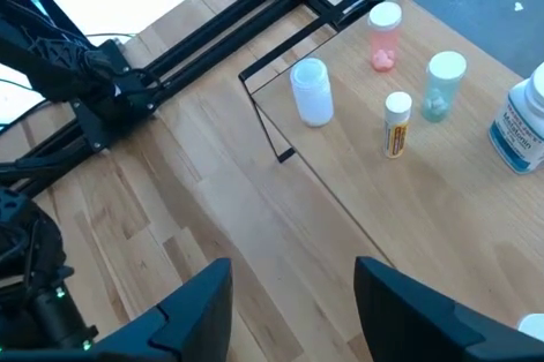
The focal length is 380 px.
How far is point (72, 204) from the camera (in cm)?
60.0
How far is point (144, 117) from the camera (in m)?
0.614
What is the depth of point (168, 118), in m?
0.615
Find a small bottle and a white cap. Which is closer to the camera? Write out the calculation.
Small bottle: at (447, 65), depth ≈ 28.6 cm
White cap: at (386, 16), depth ≈ 31.6 cm
Comparison: 28.6 < 31.6
Closer: small bottle
